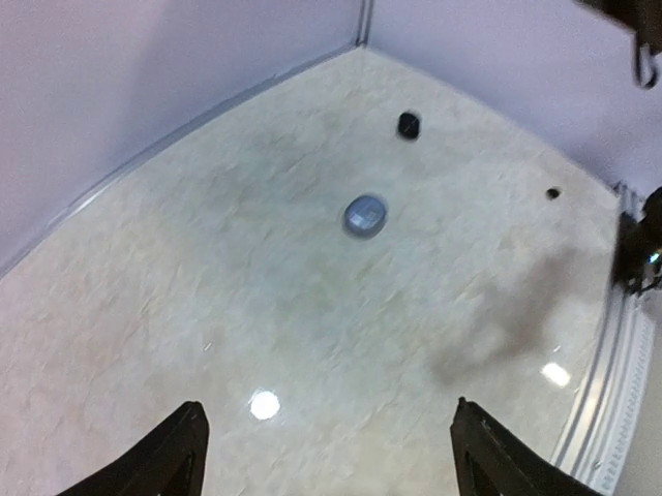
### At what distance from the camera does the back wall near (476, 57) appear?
~67.6 centimetres

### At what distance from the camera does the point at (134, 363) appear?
~33.5 centimetres

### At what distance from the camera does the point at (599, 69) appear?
~49.8 centimetres

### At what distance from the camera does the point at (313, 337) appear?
~37.5 centimetres

